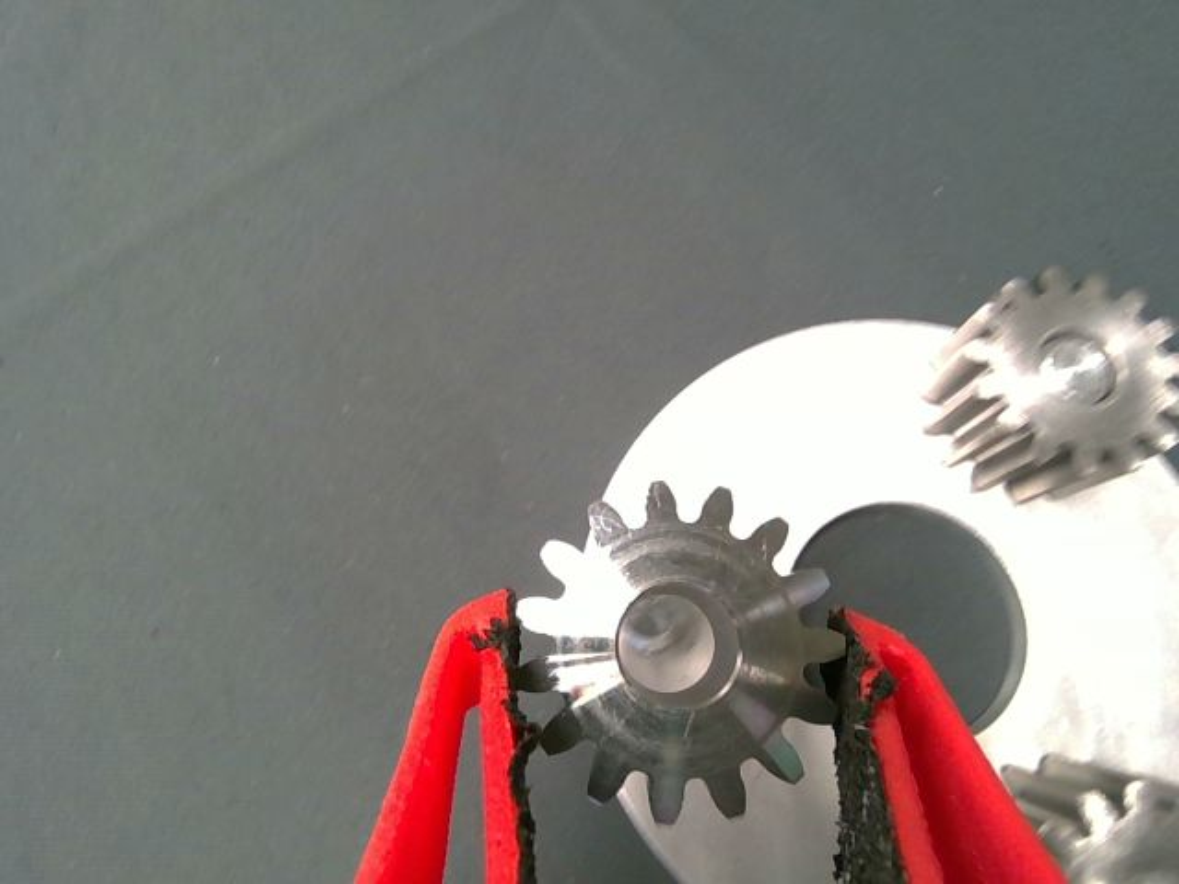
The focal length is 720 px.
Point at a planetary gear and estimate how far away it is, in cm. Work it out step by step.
Position in the image: (686, 649)
Endpoints: (553, 652), (842, 652)
Apparent size = 842 - 553 = 289 px
Real size ≈ 3.5 cm
Depth = focal length · real size / apparent size = 720 · 3.5 / 289 = 8.7 cm
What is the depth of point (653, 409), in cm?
16.8
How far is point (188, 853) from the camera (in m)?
0.145
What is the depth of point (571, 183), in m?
0.185
